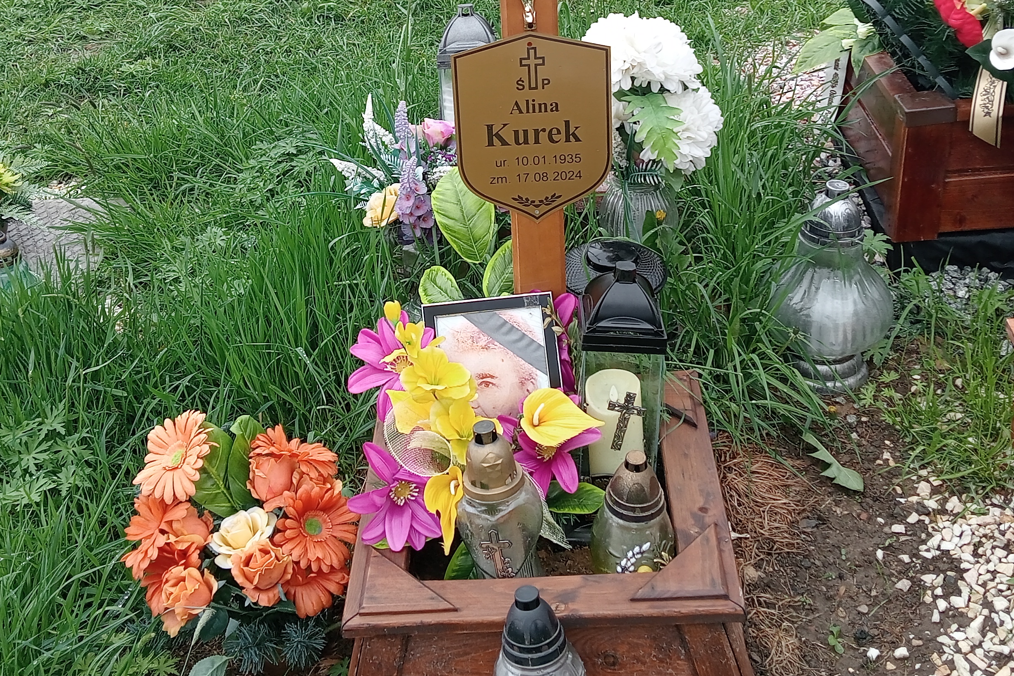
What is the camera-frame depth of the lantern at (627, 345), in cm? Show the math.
Edges: (613, 263), (612, 470)
True size parallel to the image plane: about 28.0 cm
Size in pixels = sqrt((613 - 612)^2 + (470 - 263)^2) = 207 px
Focal length: about 1370 px
Depth = focal length * true size / size in pixels = 1370 * 28.0 / 207 = 185.3 cm
